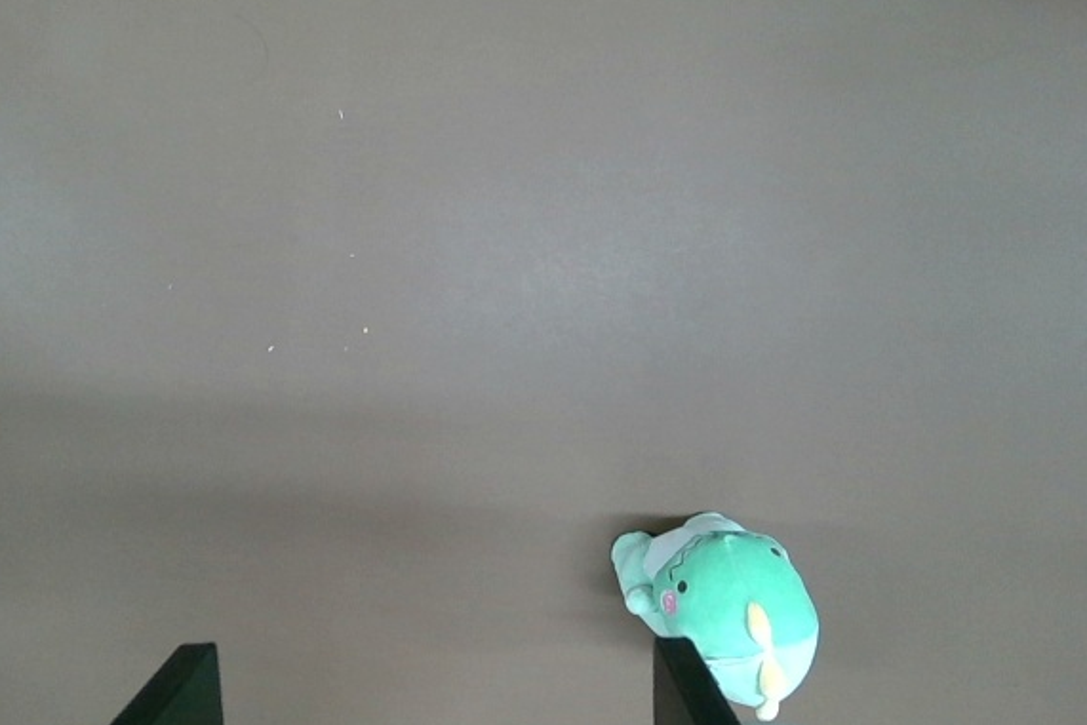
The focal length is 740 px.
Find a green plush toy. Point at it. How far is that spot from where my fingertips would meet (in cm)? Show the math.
Where the fingertips would meet: pixel (437, 653), depth ~ 16.4 cm
Green plush toy: pixel (720, 607), depth ~ 46.8 cm
Forward = object depth - fingertip depth = 46.8 - 16.4 = 30.4 cm
Right of the fingertips ~ 16.0 cm
Down from the fingertips ~ 8.2 cm
Total distance = sqrt(forward**2 + right**2 + down**2) = sqrt(30.4**2 + 16.0**2 + 8.2**2) = 35.3 cm
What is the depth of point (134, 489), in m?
0.63
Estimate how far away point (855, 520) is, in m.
0.65
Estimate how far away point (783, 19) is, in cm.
60.8
